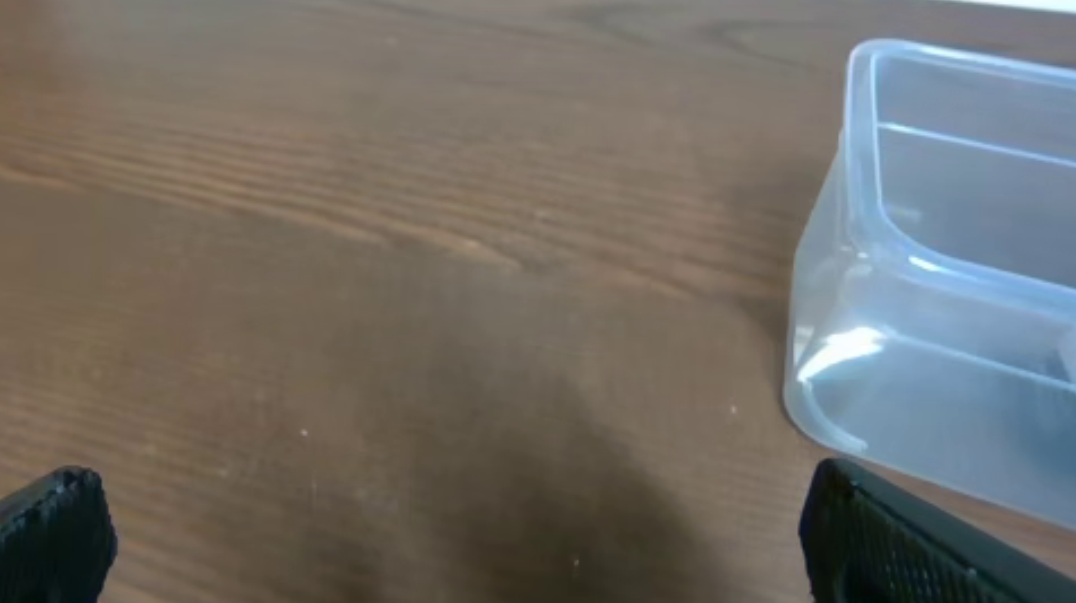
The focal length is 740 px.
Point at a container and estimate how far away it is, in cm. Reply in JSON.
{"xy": [984, 222], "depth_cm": 30.6}
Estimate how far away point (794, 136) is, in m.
0.41
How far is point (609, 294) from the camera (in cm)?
31.7
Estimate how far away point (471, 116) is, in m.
0.41
